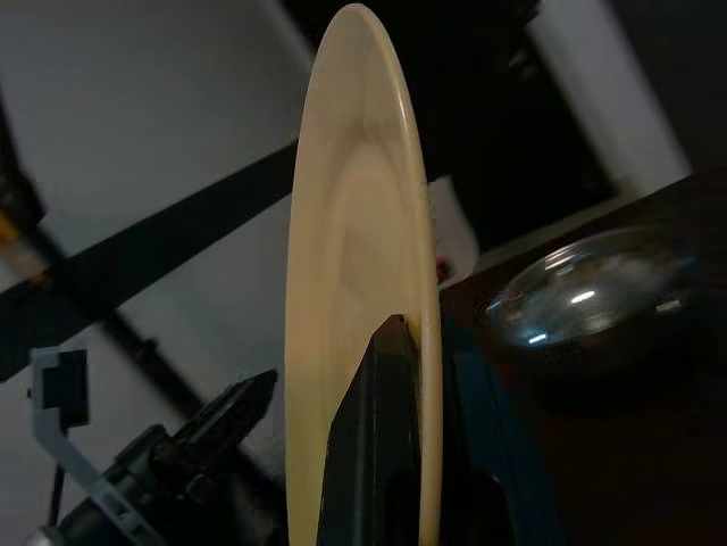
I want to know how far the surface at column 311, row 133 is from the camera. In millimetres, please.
About 183 millimetres from the camera.
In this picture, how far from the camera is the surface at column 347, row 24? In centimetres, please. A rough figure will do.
12 centimetres from the camera.
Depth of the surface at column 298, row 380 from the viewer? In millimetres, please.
Its depth is about 210 millimetres.
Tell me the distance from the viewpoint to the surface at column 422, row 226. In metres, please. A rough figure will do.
Roughly 0.07 metres.
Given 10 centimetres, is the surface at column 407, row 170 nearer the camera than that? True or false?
True
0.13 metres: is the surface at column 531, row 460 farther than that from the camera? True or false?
False
